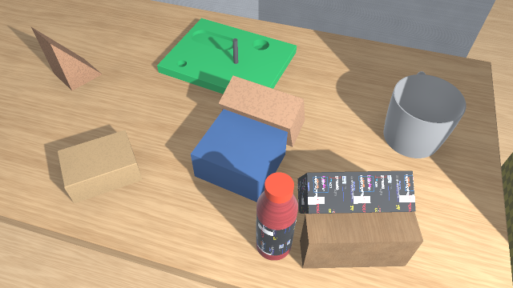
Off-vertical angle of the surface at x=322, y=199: 60 deg
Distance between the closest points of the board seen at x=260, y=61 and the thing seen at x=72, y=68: 0.098 m
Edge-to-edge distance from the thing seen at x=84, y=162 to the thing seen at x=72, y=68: 0.162 m
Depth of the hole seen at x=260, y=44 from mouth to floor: 0.014 m
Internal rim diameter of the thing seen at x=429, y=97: 0.095 m
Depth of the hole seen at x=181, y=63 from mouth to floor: 0.008 m
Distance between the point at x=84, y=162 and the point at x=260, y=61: 0.343 m
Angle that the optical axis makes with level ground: 51 deg
